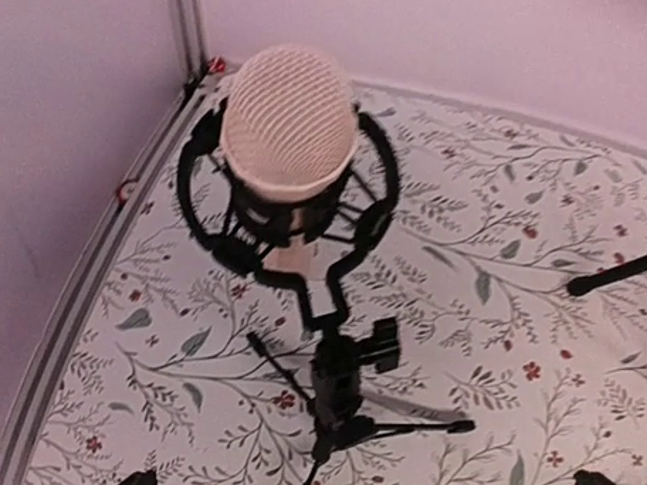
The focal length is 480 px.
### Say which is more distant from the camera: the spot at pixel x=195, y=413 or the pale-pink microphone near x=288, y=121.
The spot at pixel x=195, y=413.

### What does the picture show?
A microphone in a black shock mount stands on a small black tripod on a floral-patterned surface.

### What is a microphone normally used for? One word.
Recording

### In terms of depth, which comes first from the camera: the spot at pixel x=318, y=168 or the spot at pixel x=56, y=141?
The spot at pixel x=318, y=168.

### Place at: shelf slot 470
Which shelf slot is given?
Shelf slot 470

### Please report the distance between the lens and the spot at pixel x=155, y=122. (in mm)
589mm.

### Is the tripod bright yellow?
No, the tripod is black.

